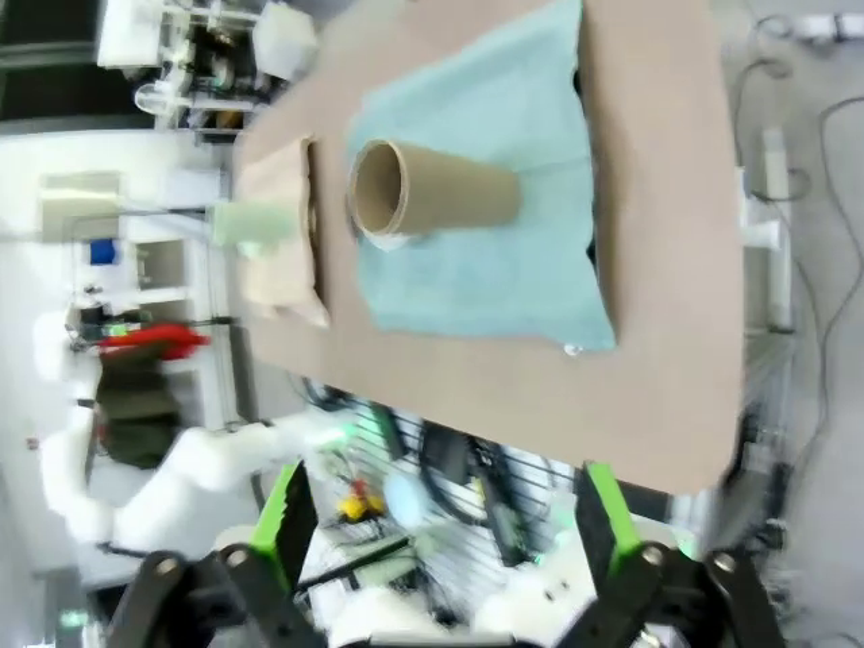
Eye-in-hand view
Input: what move in the camera's directions, left/right, up/down and forward/back, gets the teal cloth at pixel column 500, row 104 to where the tan cup at pixel column 409, row 189 is?
Output: 3.6 inches left, then 5.2 inches down, then 4.1 inches back
Input: With fingers that open to 4 inches, is the tan cup at pixel column 409, row 189 too wide for the gripper to close around it? Return a boolean.
Output: False
